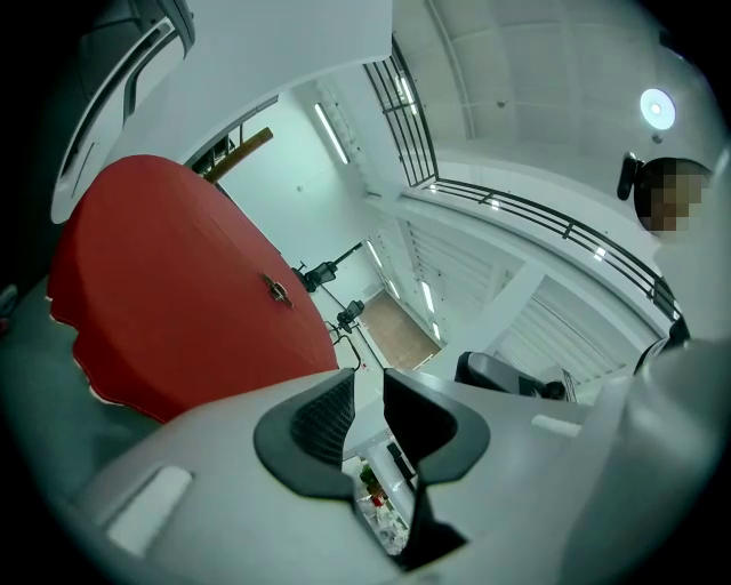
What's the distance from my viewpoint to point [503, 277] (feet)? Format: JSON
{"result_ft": 6.1}
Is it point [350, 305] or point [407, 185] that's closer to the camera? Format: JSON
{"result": "point [407, 185]"}
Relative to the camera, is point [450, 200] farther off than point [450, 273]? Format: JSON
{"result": false}
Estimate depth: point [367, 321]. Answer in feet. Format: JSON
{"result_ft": 20.6}
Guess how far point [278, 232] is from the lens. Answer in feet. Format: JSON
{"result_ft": 11.6}
